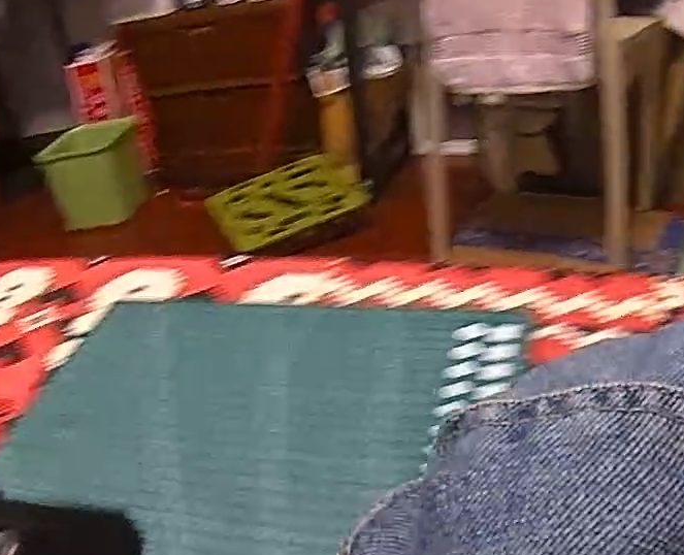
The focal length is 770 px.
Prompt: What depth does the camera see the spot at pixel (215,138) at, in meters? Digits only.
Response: 1.956

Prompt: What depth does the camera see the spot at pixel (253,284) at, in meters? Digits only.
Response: 0.540

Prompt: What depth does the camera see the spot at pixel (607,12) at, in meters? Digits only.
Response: 1.099

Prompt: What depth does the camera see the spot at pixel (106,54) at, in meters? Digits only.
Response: 2.076

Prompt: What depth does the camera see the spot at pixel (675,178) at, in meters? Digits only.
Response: 1.591

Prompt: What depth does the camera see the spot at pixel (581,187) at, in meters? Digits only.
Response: 1.676

